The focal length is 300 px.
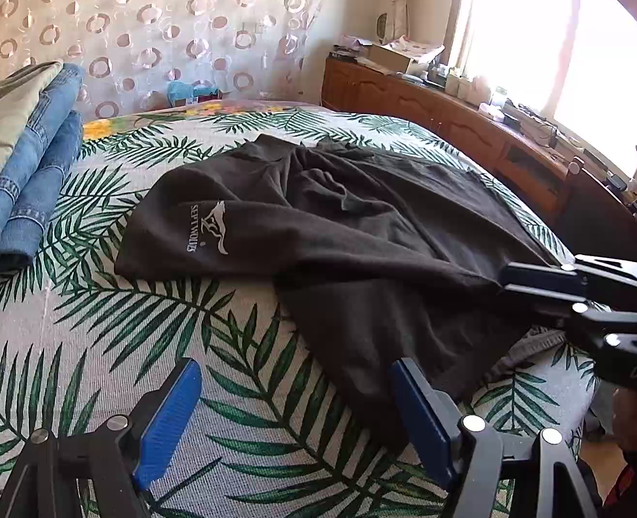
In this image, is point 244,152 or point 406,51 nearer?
point 244,152

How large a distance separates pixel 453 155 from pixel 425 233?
255 mm

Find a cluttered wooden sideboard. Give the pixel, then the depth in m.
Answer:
(472, 117), 1.163 m

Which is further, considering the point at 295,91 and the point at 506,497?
the point at 295,91

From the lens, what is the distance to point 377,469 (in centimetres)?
9.9

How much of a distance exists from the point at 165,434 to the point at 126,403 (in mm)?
47

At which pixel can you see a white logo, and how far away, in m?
(205,228), 0.165 m

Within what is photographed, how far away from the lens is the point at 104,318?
12.2 cm

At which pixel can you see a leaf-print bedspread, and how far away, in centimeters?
(60,349), 10.3 centimeters

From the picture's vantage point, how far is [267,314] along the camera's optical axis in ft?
0.476

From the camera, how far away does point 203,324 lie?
134 millimetres

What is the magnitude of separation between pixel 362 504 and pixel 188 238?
0.159 m

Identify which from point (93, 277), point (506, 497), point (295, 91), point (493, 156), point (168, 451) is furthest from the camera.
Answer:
point (295, 91)

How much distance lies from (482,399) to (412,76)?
71.88 inches

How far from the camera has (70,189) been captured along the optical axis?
0.196 meters

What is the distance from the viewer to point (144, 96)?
1444mm

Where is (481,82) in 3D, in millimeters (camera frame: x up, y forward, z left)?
(975, 1250, -894)

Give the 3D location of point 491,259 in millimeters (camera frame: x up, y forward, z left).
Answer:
(2, 205, -134)

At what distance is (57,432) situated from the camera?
0.247ft

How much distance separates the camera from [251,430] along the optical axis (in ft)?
0.337
